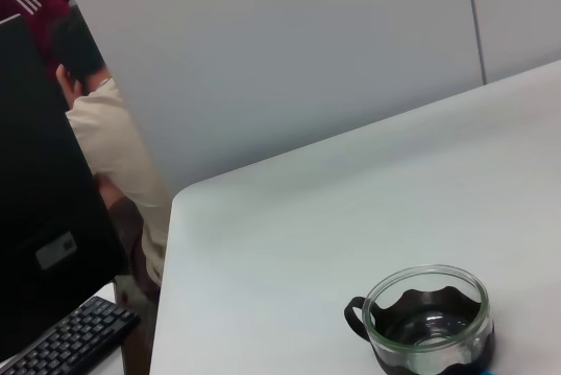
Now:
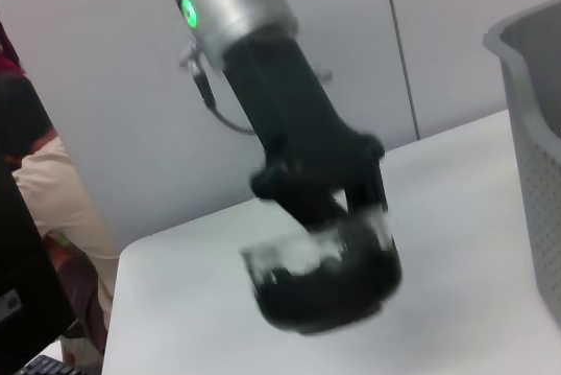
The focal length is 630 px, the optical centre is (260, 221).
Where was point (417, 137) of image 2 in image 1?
[484, 81]
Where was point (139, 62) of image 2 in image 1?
[193, 0]
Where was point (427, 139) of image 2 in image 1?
[498, 82]
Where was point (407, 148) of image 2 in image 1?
[472, 93]
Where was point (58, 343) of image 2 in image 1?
[111, 284]
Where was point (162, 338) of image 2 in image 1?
[215, 283]
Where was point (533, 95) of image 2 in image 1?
out of view
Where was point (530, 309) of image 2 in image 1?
out of view
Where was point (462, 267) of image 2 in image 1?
[531, 218]
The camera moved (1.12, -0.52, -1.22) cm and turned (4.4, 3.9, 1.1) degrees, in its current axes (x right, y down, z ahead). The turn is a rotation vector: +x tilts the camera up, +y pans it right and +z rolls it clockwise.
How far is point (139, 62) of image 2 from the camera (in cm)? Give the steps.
Same point in image 1: (193, 0)
Lens distortion: small
With the camera's turn undone = (193, 0) rotated by (-4.4, -3.9, -1.1) degrees = (148, 53)
Parallax in x = 148 − 139 = 9 px, too small to triangulate
Estimated depth ≈ 67.2 cm
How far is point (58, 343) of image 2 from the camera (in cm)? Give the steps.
Same point in image 1: (111, 284)
Lens distortion: small
With the camera's turn undone = (111, 284) rotated by (-4.4, -3.9, -1.1) degrees = (65, 338)
Parallax in x = 65 − 58 = 7 px, too small to triangulate
Estimated depth ≈ 97.2 cm
